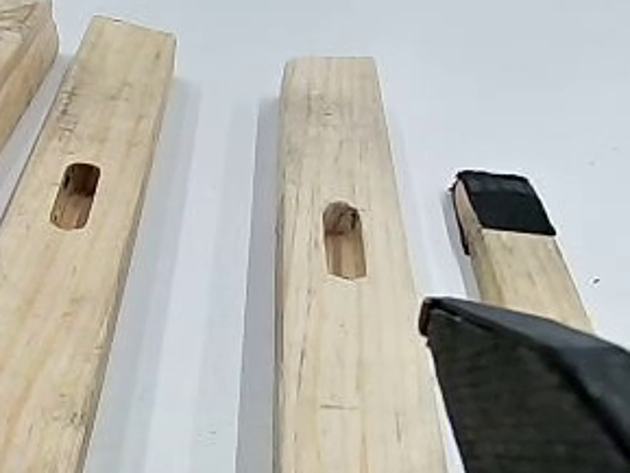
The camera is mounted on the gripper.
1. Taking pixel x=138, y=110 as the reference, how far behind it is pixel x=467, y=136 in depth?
7.1 cm.
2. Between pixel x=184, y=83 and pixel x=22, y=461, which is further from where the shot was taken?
Pixel x=184, y=83.
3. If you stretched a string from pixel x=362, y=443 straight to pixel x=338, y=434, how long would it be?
0.6 cm.
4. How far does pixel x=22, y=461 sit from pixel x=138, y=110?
13.4 cm.
